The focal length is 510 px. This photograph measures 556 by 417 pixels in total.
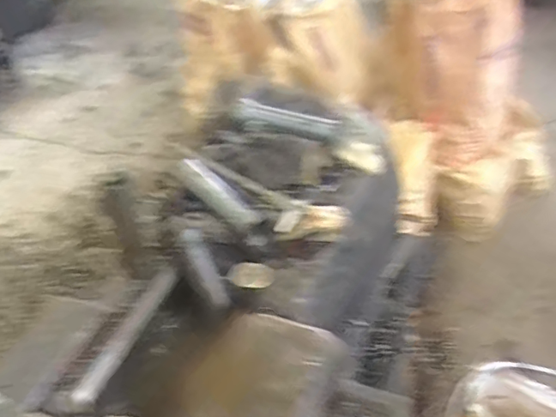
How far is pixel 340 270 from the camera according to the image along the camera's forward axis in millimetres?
829

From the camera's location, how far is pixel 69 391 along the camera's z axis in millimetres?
632

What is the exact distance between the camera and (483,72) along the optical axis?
172.4 centimetres

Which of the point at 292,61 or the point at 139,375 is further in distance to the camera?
the point at 292,61

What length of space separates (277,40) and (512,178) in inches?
42.21

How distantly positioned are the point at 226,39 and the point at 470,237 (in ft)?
4.045

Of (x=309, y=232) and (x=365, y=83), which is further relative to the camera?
(x=365, y=83)

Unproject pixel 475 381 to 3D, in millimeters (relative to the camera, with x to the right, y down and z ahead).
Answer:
(401, 350, 1038)

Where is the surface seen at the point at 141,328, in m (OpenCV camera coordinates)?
(-0.201, 0.176, 0.755)

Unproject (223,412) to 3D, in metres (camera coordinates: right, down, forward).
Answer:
(-0.052, 0.195, 0.489)

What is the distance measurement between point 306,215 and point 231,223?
119 millimetres

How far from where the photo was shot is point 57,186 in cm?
237.6

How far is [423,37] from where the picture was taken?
1663mm

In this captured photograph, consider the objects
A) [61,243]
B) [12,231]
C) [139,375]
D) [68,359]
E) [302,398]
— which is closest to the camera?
[302,398]

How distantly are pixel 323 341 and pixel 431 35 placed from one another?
1345 millimetres

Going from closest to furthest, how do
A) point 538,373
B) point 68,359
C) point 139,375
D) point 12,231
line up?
1. point 68,359
2. point 139,375
3. point 538,373
4. point 12,231

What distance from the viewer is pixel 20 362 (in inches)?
24.36

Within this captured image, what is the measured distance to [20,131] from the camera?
8.630 feet

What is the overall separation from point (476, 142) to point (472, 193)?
213 millimetres

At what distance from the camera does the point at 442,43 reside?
1642 mm

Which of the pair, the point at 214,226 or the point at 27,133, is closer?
the point at 214,226

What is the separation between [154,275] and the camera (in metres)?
0.785

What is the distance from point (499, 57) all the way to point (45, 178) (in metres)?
1.999
